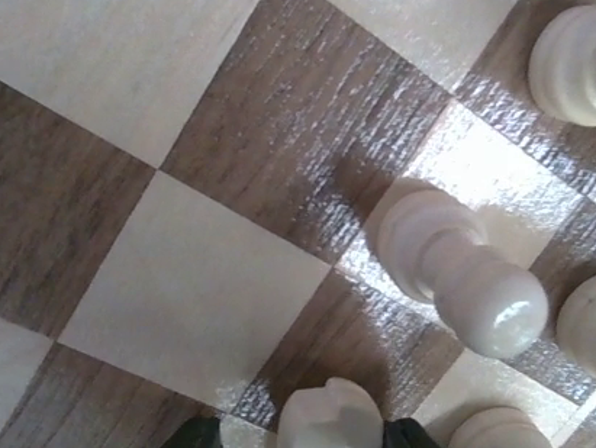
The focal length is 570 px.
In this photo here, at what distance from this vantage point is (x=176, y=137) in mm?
77

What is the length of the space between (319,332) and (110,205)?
0.038 m

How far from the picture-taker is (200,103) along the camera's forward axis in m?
0.076

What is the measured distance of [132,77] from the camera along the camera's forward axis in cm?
7.3

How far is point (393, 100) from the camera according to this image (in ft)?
0.264

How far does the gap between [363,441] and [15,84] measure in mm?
68

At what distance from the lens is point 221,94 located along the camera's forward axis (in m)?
0.076

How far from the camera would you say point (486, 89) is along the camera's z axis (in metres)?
0.082

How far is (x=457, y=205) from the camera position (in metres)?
0.082

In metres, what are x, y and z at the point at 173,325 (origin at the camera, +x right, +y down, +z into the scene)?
(-0.019, 0.015, 0.086)

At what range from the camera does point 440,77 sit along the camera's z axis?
8.1 cm

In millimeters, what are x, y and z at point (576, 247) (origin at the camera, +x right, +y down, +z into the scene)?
(47, 4, 95)

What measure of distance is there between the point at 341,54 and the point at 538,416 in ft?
0.253

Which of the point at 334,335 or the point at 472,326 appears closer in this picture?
the point at 472,326

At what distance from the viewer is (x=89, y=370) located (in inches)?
3.37

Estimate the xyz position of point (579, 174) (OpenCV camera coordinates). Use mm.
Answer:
(45, -8, 90)

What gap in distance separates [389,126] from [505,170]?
2.0 centimetres

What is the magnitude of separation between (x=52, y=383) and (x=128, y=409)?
0.012m

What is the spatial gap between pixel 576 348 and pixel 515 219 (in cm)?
2.5
